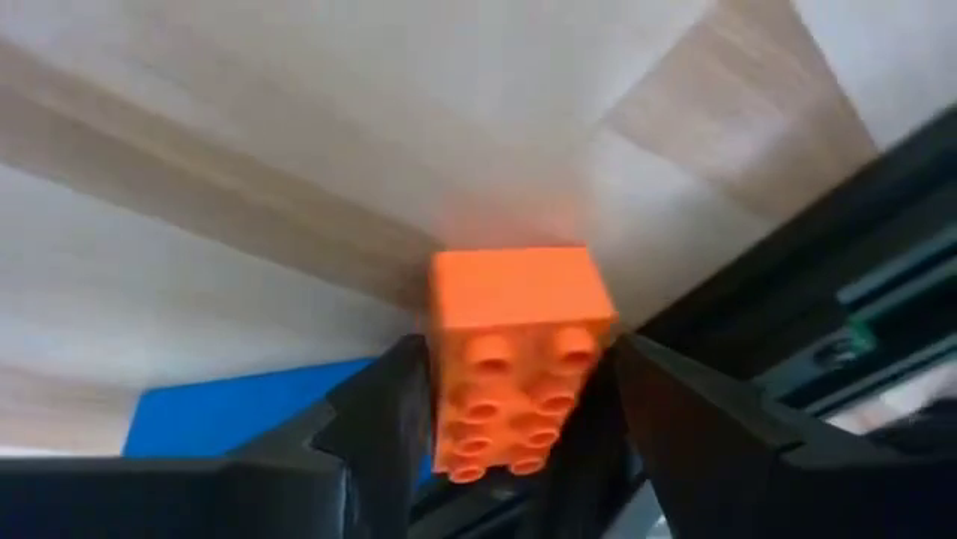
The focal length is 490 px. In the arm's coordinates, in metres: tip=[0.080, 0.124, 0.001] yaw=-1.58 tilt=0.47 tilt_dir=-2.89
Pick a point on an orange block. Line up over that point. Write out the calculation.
Orange block: pixel (524, 309)
Spot straight below the gripper: (533, 355)
Gap right in the picture ≈ -0.004 m
Gap up in the picture ≈ 0.023 m
Picture right, in the arm's axes = (cos(yaw), sin(yaw)) = (cos(-1.58), sin(-1.58)) = (-0.009, -1.000)
Picture up, in the arm's axes = (-sin(yaw), cos(yaw)) = (1.000, -0.009)
Move = gap right × picture right + gap up × picture up = -0.004 × (-0.009, -1.000) + 0.023 × (1.000, -0.009) = (0.023, 0.004) m
New position = tip + move = (0.080, 0.124) + (0.023, 0.004) = (0.103, 0.128) m
Distance to move = √(0.023² + 0.004²) = 0.023 m
Already lined up (within 0.02 m)? 0.023 ≥ 0.02, so no
